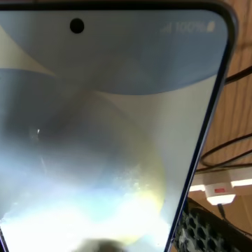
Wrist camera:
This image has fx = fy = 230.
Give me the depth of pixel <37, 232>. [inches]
~3.6 inches

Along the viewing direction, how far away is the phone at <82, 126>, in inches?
~2.8 inches

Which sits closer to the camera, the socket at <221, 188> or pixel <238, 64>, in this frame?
pixel <238, 64>

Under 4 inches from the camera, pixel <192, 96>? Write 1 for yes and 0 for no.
1

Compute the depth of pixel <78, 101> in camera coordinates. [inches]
~2.6 inches

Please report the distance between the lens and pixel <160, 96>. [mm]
~69 millimeters

